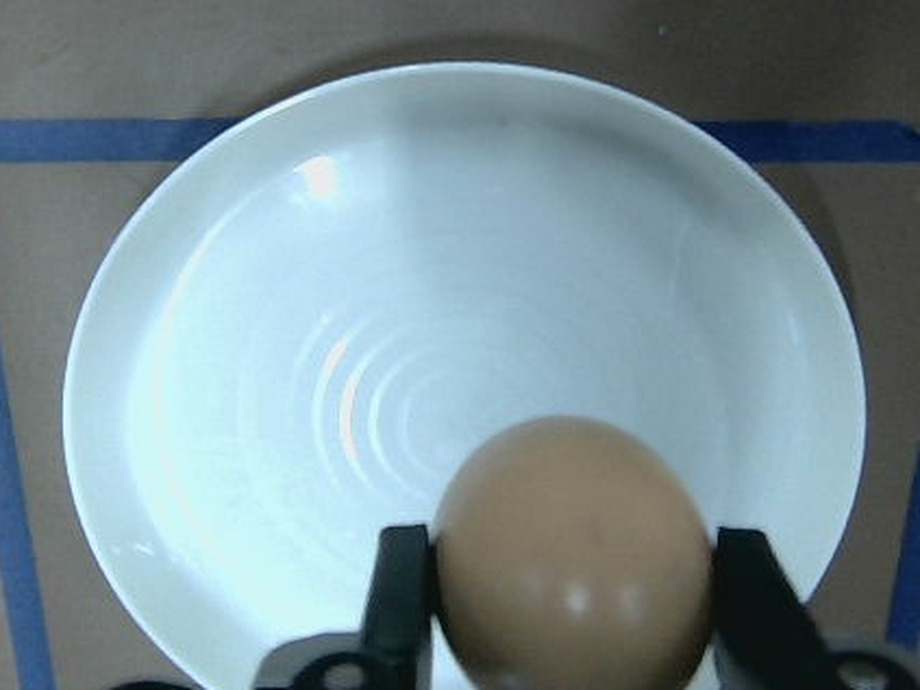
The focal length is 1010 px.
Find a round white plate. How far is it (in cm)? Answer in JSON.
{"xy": [316, 347], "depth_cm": 23.8}
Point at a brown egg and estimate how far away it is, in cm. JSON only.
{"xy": [570, 571], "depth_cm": 13.4}
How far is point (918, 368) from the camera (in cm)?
24.7
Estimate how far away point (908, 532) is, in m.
0.263
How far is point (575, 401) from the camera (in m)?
0.244
